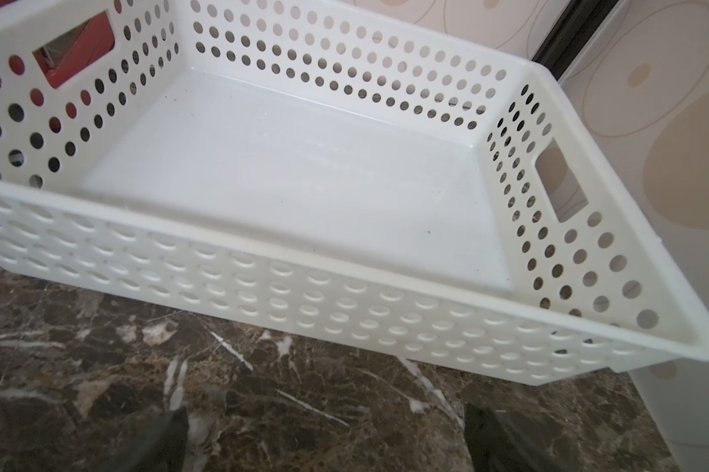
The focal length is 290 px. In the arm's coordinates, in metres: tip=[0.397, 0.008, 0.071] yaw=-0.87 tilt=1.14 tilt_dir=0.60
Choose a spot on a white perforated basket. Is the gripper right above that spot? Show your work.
White perforated basket: at (283, 172)
Spot straight below the gripper: (304, 448)
Gap right in the picture ≈ -0.028 m
Gap up in the picture ≈ 0.178 m
Picture right, in the arm's axes = (cos(yaw), sin(yaw)) = (cos(-0.87), sin(-0.87)) = (0.645, -0.764)
Picture up, in the arm's axes = (-sin(yaw), cos(yaw)) = (0.764, 0.645)
Move = gap right × picture right + gap up × picture up = -0.028 × (0.645, -0.764) + 0.178 × (0.764, 0.645) = (0.118, 0.136) m
Target = tip + move = (0.397, 0.008) + (0.118, 0.136) = (0.515, 0.144) m
Distance to move = √(0.118² + 0.136²) = 0.180 m
Lined up (within 0.02 m)? 0.180 ≥ 0.02, so no
